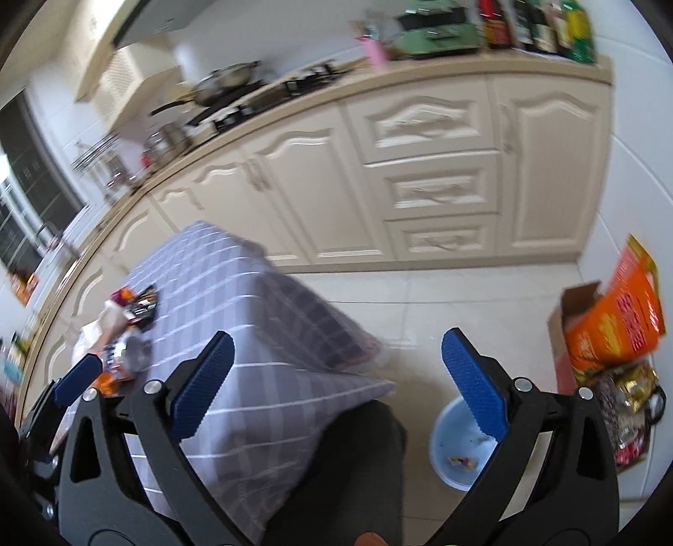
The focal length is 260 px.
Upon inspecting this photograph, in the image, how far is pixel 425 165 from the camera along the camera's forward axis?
2.257ft

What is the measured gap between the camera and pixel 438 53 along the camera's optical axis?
1.711 feet

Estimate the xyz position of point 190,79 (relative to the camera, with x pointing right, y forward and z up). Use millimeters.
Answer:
(-904, 1100, 1105)

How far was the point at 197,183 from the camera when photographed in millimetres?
989

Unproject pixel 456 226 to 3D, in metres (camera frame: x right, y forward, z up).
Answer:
(0.404, 0.819, 0.115)

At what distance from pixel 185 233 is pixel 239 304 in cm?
31.5

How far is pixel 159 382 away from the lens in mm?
66

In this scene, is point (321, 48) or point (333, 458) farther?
point (321, 48)

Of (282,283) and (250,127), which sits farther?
(250,127)

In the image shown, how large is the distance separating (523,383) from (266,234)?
115.3cm

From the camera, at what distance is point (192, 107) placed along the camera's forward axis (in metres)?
1.248

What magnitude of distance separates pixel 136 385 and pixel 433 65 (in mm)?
822

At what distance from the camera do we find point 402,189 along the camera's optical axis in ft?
2.541

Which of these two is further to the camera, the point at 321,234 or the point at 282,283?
the point at 321,234

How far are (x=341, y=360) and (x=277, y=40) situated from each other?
1.345 m

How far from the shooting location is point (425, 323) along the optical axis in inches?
35.45

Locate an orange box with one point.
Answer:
(610, 319)

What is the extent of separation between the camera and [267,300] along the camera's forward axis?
0.272m
